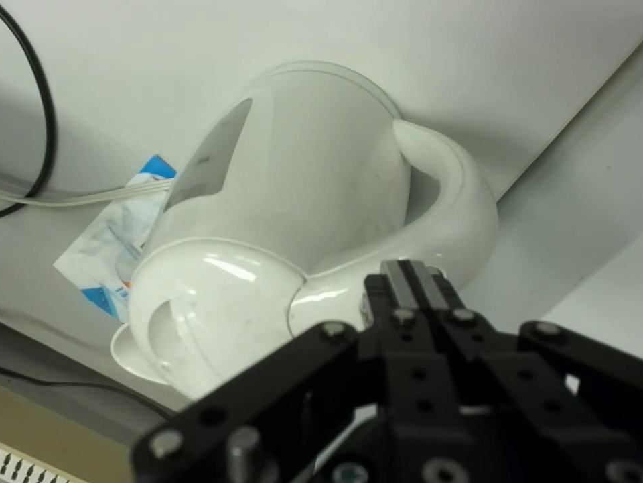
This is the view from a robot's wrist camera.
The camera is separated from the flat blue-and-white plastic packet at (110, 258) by 20.4 inches.
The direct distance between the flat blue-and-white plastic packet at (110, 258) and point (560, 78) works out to 17.7 inches.
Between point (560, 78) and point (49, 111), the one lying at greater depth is point (49, 111).
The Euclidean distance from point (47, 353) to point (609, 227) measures 23.3 inches.
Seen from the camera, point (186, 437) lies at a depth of 3.5 inches.
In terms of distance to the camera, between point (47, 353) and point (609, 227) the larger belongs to point (47, 353).
